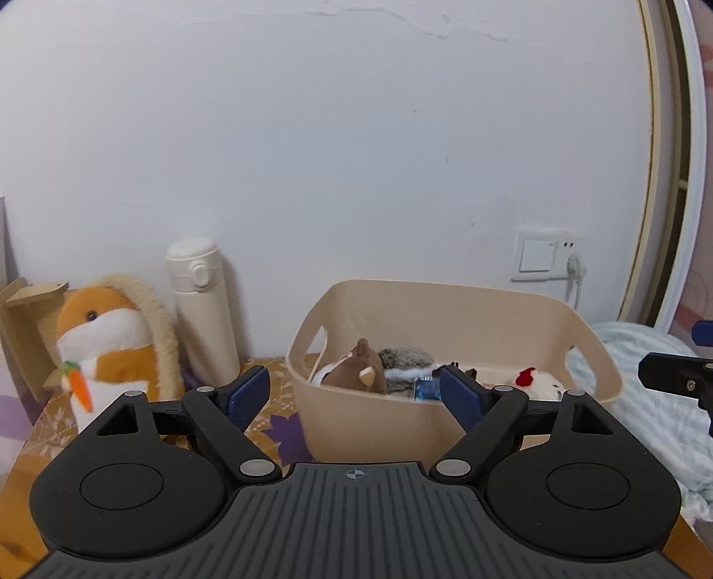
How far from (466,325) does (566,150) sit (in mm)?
335

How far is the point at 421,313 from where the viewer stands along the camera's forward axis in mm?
404

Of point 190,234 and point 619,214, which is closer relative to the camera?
point 190,234

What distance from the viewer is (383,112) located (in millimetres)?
355

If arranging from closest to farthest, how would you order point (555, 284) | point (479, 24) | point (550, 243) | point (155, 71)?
point (155, 71) → point (479, 24) → point (550, 243) → point (555, 284)

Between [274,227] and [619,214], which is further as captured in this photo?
[619,214]

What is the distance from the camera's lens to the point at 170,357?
262mm

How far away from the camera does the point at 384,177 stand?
1.274 feet

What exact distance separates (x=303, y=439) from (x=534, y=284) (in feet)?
1.42

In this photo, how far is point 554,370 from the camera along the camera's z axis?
1.146 feet

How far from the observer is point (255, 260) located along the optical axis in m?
0.40

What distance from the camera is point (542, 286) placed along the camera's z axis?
0.51 metres

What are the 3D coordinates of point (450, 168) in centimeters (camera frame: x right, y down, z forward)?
(12.3, -16.1, 40.0)

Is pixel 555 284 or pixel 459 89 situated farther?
pixel 555 284

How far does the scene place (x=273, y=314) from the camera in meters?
0.43

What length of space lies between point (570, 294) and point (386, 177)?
1.386 feet

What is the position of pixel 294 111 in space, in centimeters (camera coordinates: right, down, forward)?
(-7.0, -20.6, 33.4)

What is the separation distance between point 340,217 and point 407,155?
0.377 ft

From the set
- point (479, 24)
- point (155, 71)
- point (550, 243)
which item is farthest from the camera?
point (550, 243)

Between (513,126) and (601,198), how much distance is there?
9.88 inches

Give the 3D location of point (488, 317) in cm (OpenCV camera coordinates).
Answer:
(16.4, 3.1, 39.0)

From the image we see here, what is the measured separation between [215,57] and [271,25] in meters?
0.07

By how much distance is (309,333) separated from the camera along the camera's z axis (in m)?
0.32
